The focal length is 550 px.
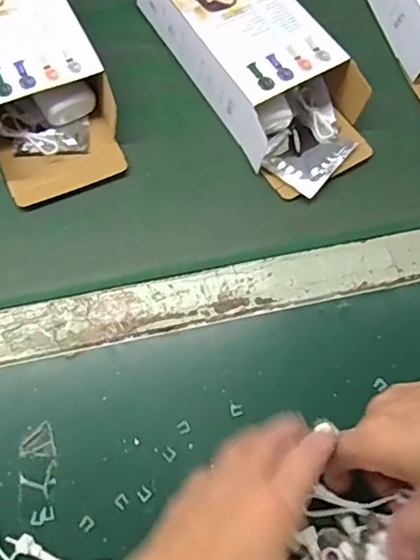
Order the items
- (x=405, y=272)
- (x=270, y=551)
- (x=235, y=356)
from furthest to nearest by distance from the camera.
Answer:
1. (x=405, y=272)
2. (x=235, y=356)
3. (x=270, y=551)

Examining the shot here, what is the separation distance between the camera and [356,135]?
1.536ft

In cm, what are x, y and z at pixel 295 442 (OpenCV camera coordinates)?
(4.7, 9.0, 31.0)

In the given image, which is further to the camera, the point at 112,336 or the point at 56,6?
the point at 56,6

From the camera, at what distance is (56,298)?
40.1cm

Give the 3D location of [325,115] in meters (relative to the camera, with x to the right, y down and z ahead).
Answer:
(0.100, -0.142, 0.468)

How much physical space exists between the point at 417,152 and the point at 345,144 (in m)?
0.069

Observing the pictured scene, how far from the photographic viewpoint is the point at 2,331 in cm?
38.9

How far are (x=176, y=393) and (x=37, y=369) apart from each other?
3.75 inches

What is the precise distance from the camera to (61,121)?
0.450 metres

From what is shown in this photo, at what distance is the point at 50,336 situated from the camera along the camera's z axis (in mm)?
390

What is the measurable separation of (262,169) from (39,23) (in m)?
0.219

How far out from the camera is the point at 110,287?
408 mm

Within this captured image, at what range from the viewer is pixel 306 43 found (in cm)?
44.7

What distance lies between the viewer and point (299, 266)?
1.394ft

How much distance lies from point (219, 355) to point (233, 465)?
97mm

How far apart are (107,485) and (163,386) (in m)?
0.071

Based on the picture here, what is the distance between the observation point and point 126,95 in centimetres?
47.4

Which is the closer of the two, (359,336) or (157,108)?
(359,336)

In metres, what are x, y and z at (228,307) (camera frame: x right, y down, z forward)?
(0.014, 0.020, 0.408)

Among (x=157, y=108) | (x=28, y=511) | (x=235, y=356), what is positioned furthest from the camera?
(x=157, y=108)

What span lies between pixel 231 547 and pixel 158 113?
1.160 ft

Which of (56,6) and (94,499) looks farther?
(56,6)
